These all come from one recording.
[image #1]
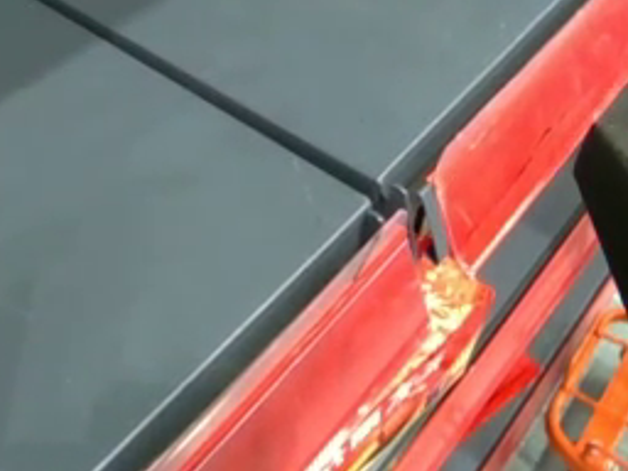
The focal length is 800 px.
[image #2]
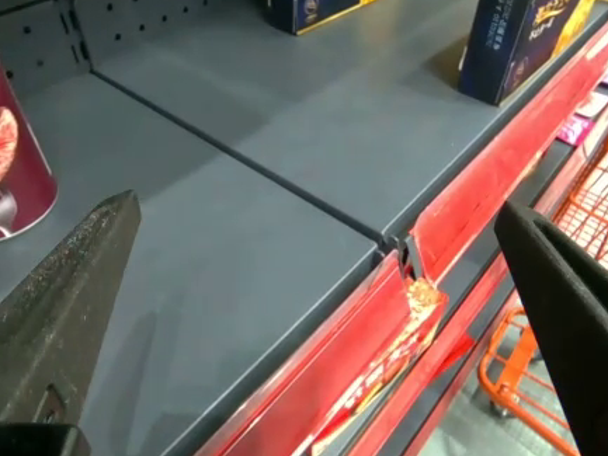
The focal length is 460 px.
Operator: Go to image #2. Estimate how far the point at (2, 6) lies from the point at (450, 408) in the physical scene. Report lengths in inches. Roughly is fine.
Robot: 43 inches.
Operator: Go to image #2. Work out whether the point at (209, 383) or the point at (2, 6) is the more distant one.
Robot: The point at (2, 6).
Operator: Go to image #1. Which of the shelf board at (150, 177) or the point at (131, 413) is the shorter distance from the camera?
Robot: The point at (131, 413).
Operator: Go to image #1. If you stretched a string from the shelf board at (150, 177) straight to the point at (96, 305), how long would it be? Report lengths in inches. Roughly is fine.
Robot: 2 inches.
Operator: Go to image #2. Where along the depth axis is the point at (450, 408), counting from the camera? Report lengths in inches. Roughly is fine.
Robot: 42 inches.
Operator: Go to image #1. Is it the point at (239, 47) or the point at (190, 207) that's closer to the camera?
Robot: The point at (190, 207).
